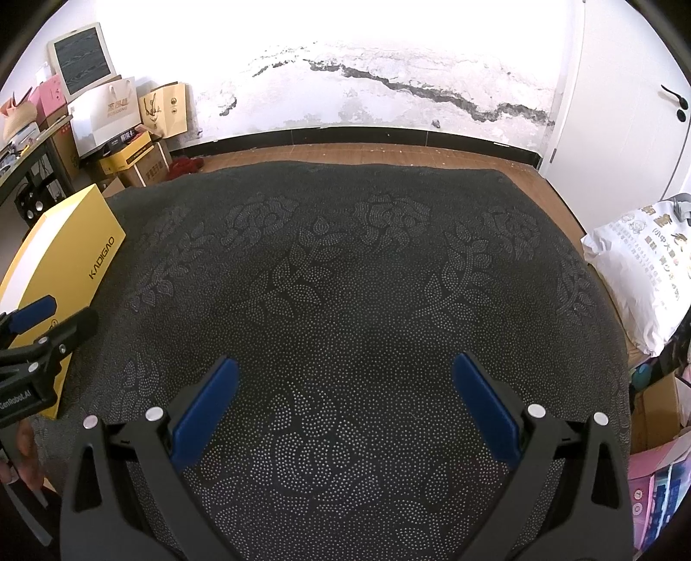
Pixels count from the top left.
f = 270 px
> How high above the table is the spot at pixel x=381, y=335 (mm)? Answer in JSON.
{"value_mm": 0}
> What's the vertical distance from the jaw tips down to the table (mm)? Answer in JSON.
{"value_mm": 70}
